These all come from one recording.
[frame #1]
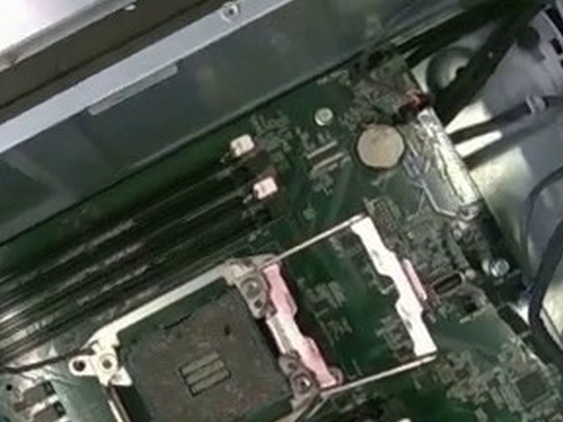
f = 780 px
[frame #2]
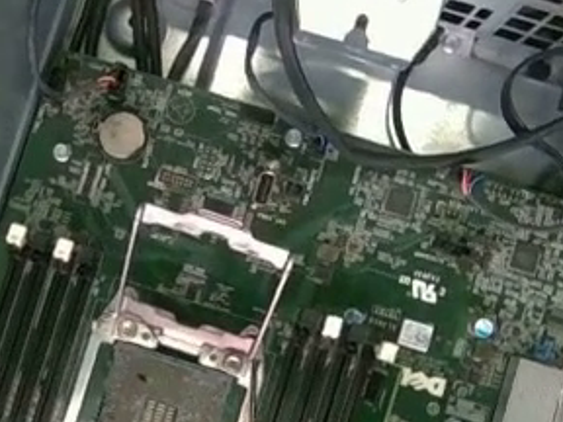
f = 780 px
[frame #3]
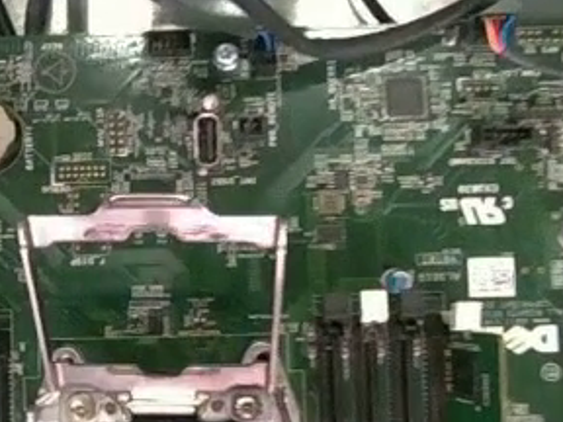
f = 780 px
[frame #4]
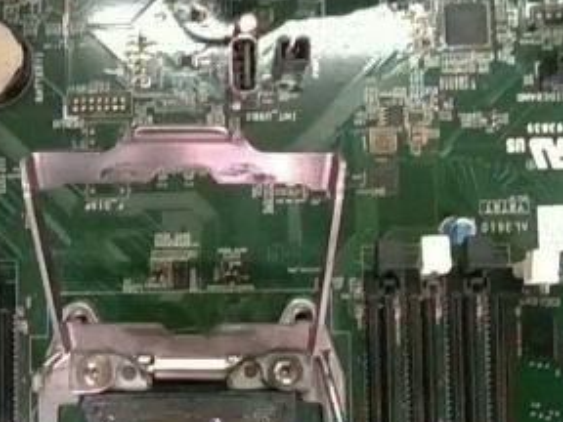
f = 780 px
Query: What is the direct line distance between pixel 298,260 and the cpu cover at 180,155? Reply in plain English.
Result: The actual distance between pixel 298,260 and the cpu cover at 180,155 is close to 1.6 inches.
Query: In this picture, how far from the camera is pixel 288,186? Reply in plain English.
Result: Measured from the camera, pixel 288,186 is 7.8 inches away.
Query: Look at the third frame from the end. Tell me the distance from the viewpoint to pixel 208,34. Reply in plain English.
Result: The camera is separated from pixel 208,34 by 14.1 inches.
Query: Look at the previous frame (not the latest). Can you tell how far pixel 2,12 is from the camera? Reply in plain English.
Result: The camera sees pixel 2,12 at a depth of 9.3 inches.
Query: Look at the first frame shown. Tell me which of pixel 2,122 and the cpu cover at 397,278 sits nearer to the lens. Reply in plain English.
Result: Of pixel 2,122 and the cpu cover at 397,278, the one in front from the camera's view is pixel 2,122.
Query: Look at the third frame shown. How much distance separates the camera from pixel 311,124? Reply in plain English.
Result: The distance between the lens and pixel 311,124 is 9.0 inches.
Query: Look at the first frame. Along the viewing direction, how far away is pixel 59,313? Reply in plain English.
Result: Pixel 59,313 is at a depth of 12.9 inches.
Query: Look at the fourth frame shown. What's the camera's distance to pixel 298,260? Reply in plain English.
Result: The depth of pixel 298,260 is 7.7 inches.
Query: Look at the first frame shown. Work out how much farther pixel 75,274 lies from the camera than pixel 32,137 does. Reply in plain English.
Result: Pixel 75,274 sits deeper in the scene than pixel 32,137, by 5.5 inches.
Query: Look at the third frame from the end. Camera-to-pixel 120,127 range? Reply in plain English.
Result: Relative to the camera, pixel 120,127 sits at a depth of 12.9 inches.
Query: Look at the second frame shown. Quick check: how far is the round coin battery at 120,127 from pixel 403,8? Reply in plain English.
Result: Measured point to point, the round coin battery at 120,127 and pixel 403,8 are 5.1 inches apart.
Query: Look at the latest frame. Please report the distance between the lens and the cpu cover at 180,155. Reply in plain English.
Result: The cpu cover at 180,155 lies at roughly 7.7 inches from the camera.
